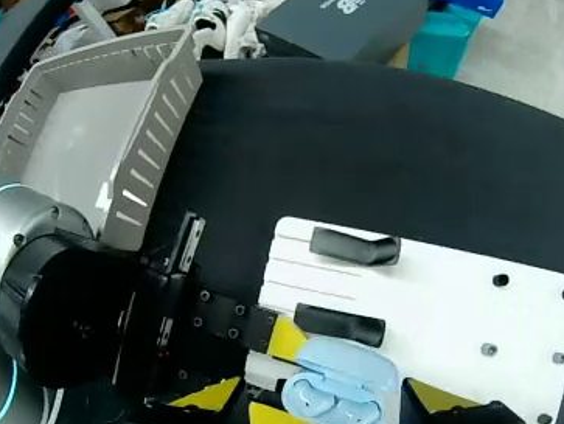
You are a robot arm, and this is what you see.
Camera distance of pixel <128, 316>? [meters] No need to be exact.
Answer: 0.16 m from the camera.
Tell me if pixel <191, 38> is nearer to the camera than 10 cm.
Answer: no
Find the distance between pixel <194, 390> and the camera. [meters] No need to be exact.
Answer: 0.15 m or so.
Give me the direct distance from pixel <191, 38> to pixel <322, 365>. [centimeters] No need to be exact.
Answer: Straight line: 33 cm.
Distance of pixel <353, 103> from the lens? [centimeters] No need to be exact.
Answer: About 32 cm.
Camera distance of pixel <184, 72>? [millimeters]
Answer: I'd say 325 mm.
